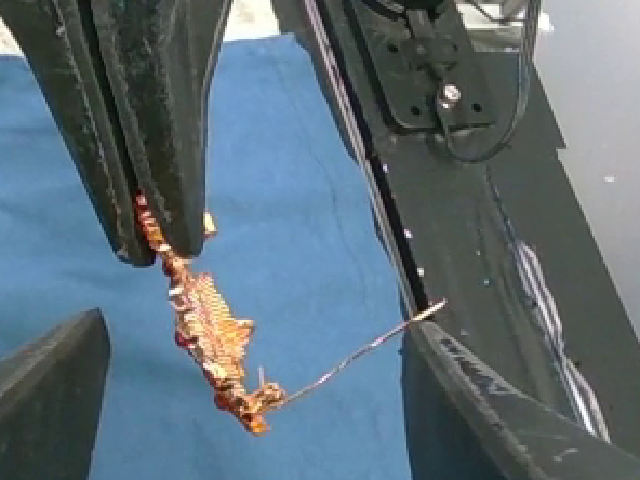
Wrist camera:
true distance pixel (122, 476) to pixel (548, 42) (cm): 36.5
pixel (221, 1) depth (from camera) (cm): 15.0
farther from lens, pixel (96, 325) or pixel (548, 42): pixel (548, 42)
closest between pixel (411, 193) and pixel (122, 476): pixel (122, 476)
pixel (381, 72) vs pixel (258, 342) farther: pixel (381, 72)
3D distance between pixel (381, 72) and pixel (411, 193) (cm): 6.9
